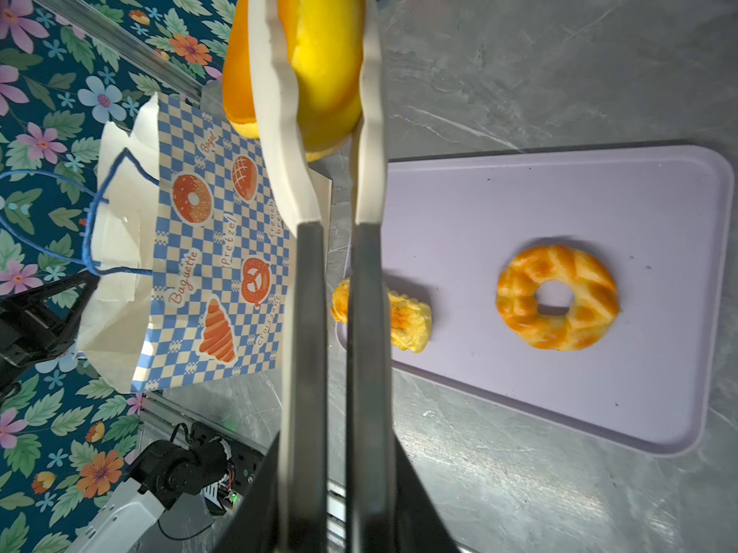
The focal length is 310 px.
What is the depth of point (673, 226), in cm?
29.3
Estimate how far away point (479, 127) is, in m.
0.405
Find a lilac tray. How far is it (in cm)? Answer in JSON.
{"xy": [637, 206], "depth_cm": 30.9}
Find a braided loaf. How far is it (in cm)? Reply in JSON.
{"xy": [567, 332], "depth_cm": 30.8}
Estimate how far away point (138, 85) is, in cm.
73.6
